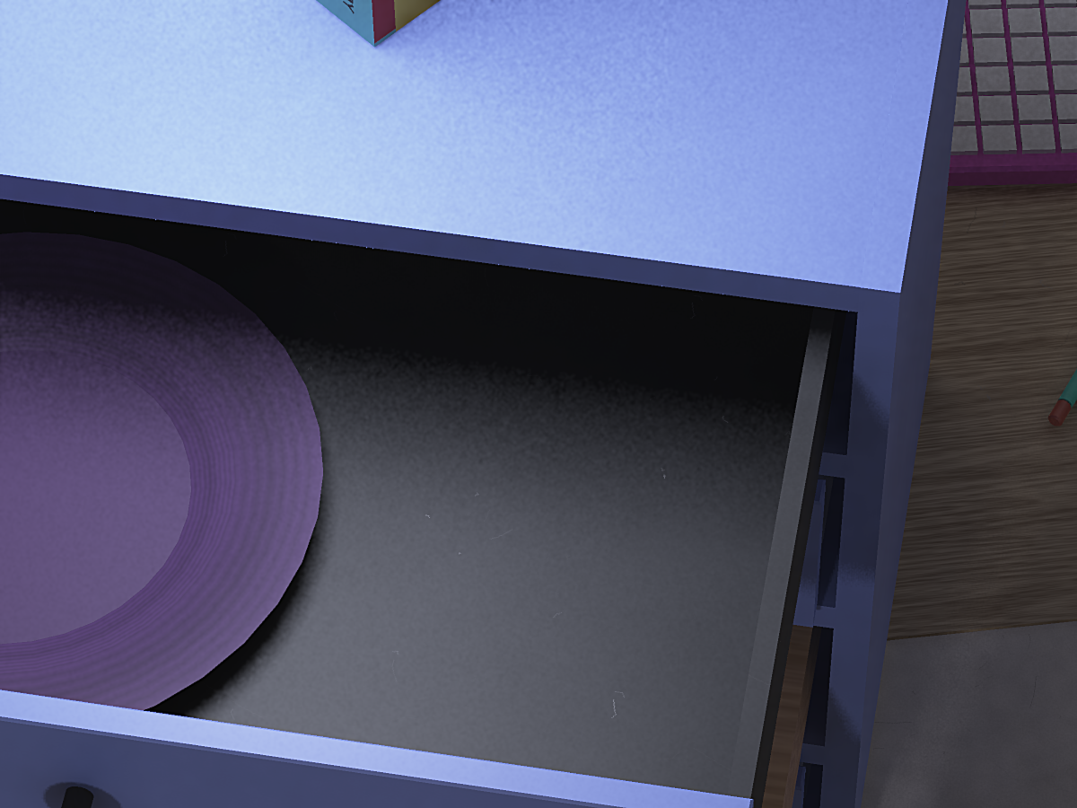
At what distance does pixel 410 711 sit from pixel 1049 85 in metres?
0.71

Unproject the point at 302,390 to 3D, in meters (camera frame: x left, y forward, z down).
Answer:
(0.089, 1.664, -0.005)

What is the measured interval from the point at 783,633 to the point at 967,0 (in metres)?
0.72

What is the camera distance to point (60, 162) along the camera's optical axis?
1620 millimetres

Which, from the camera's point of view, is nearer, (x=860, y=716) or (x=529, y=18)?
(x=529, y=18)

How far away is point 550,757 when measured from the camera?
1.58m

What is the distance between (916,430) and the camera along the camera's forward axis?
202.7 centimetres

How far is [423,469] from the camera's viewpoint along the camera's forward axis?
1658mm

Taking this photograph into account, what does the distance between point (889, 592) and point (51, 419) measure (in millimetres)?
448

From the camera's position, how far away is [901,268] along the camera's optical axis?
158.5cm

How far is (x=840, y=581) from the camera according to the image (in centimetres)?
173.0

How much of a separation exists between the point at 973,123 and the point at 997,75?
0.106ft

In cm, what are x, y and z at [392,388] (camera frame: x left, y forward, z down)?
(5.6, 168.1, -0.6)

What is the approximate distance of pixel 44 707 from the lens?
1.50 metres

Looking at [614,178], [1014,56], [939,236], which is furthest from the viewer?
[1014,56]

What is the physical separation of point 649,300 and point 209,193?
0.19 metres

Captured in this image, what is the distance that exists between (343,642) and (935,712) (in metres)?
0.45

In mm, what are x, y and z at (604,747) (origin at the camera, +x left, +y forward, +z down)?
(-24, 1584, 124)

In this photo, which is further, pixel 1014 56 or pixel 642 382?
pixel 1014 56

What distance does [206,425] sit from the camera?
1662 mm

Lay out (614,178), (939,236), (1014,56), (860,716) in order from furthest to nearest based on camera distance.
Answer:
(1014,56), (939,236), (860,716), (614,178)

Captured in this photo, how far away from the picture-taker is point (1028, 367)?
2093 millimetres

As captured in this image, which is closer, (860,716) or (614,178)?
(614,178)
